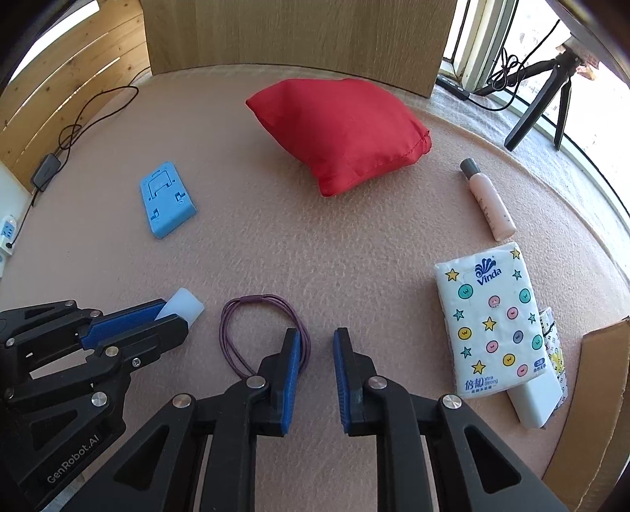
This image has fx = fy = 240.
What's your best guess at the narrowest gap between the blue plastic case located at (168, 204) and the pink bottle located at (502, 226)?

about 0.202 metres

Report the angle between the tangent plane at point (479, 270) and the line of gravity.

about 63 degrees

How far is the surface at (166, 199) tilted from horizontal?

about 3 degrees

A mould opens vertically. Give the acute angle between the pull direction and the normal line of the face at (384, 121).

about 21 degrees

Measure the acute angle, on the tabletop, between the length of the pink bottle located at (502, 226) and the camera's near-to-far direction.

about 9 degrees

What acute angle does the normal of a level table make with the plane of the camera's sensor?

about 66 degrees

